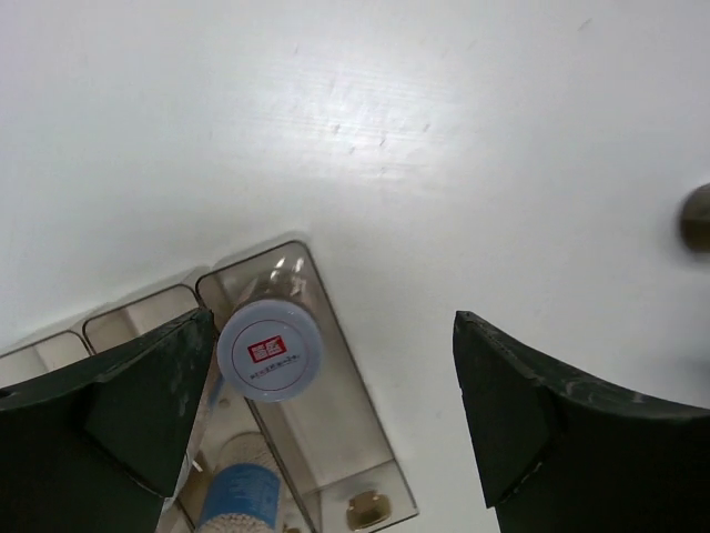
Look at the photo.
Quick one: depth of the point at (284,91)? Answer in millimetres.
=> Approx. 315mm
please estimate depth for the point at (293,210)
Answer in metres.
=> Approx. 0.334m
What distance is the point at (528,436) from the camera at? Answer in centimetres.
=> Approx. 8.7cm
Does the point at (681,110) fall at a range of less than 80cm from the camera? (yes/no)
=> Yes
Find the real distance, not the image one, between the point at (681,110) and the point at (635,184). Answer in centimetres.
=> Approx. 6.5cm
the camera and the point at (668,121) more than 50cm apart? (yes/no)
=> No
